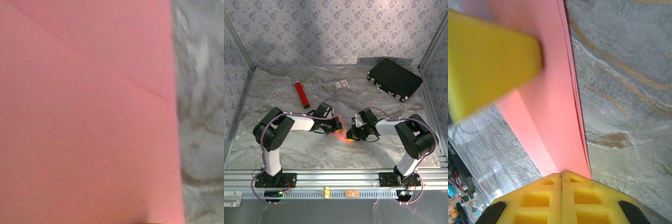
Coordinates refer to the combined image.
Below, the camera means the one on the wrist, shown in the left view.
- What depth would a depth sensor at the camera report for the paper sheet near (12, 76)?
(A) 6 cm (B) 3 cm (C) 11 cm
- A
- What distance separates pixel (12, 175) from the paper sheet near (12, 76)? Answer in cm.
- 2 cm
- camera to pixel (180, 148) distance pls
(A) 7 cm (B) 13 cm (C) 9 cm (D) 5 cm
- C
- Please determine whether pixel (12, 175) is closer to the camera than pixel (155, 162).
(A) Yes (B) No
- A
- From this vantage point, how far off is pixel (87, 25)?
(A) 9 cm (B) 20 cm (C) 14 cm (D) 6 cm
- D
- Tell me the distance from the viewpoint to pixel (21, 14).
(A) 8 cm (B) 5 cm (C) 11 cm (D) 4 cm
- B
- Estimate the distance that separates pixel (155, 162) and pixel (57, 89). Answer in cm.
- 4 cm
- I'd like the distance from the camera to pixel (39, 56).
(A) 6 cm (B) 3 cm (C) 10 cm (D) 2 cm
- A
